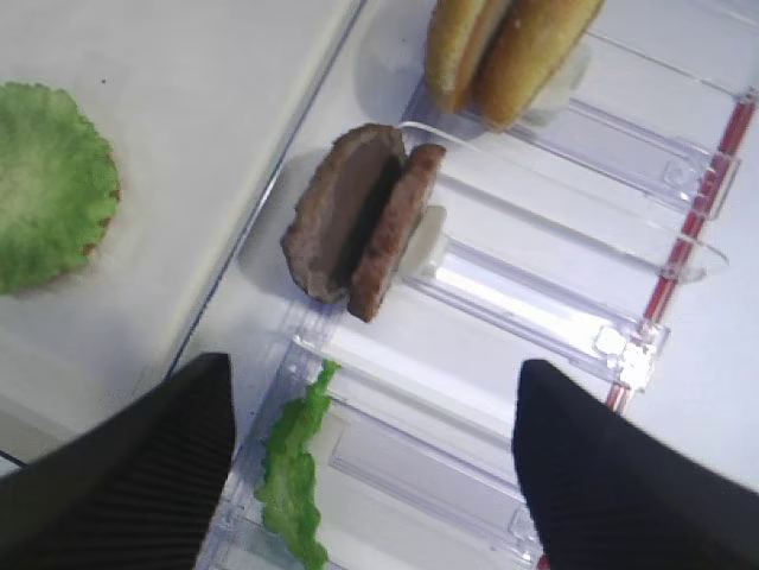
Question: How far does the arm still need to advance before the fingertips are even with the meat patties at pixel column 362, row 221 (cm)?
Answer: 15.3

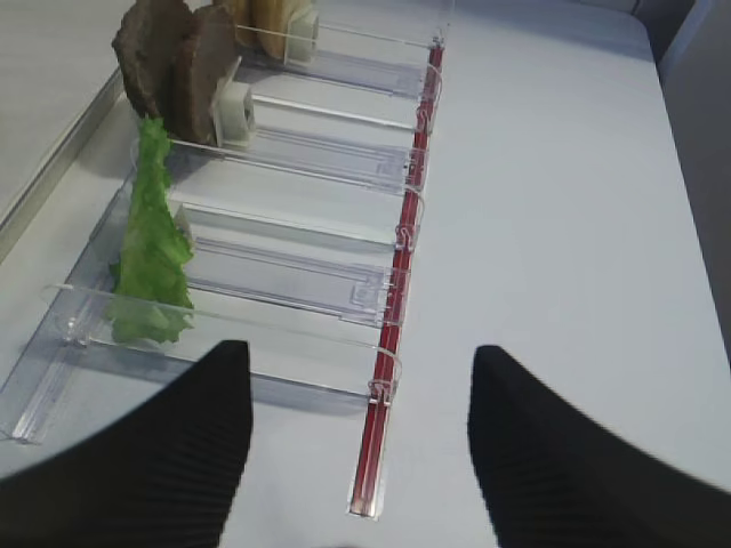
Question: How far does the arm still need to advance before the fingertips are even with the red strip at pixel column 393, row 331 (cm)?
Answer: 18.2

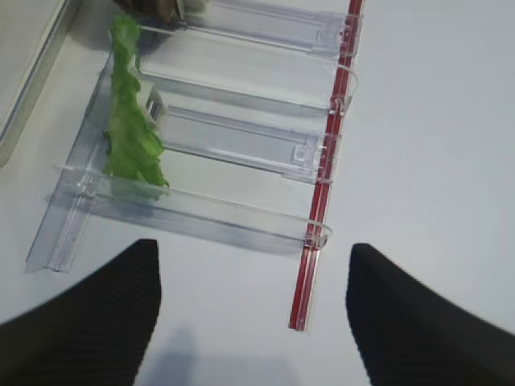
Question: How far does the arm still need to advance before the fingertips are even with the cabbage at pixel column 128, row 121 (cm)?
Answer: 11.2

